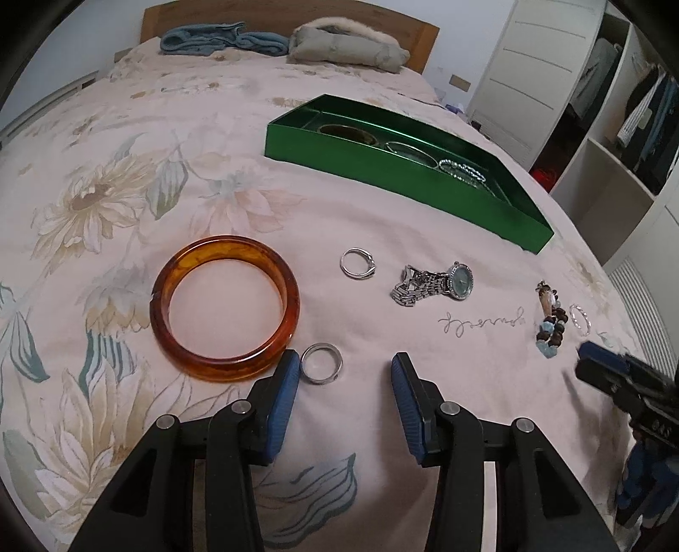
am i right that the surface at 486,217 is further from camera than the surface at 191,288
Yep.
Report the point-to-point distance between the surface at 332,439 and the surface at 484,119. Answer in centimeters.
It's about 197.2 cm.
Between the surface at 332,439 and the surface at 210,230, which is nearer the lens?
The surface at 332,439.
